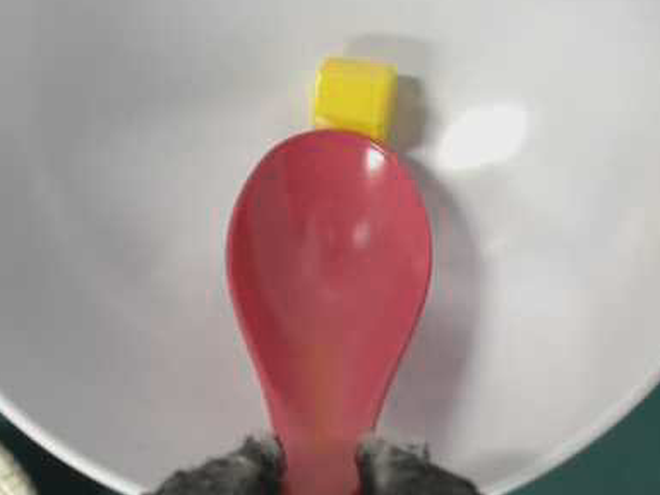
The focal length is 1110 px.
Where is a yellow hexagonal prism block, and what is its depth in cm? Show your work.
Location: (355, 100)
Edges: (316, 89), (394, 106)
Apparent size = sqrt((394 - 316)^2 + (106 - 89)^2) = 80 px
Actual size ≈ 1.5 cm
Distance = focal length * actual size / apparent size = 1110 * 1.5 / 80 = 20.8 cm
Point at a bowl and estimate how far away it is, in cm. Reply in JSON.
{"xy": [16, 245], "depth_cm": 20.1}
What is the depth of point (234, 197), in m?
0.23
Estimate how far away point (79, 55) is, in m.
0.21
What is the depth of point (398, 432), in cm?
20.2
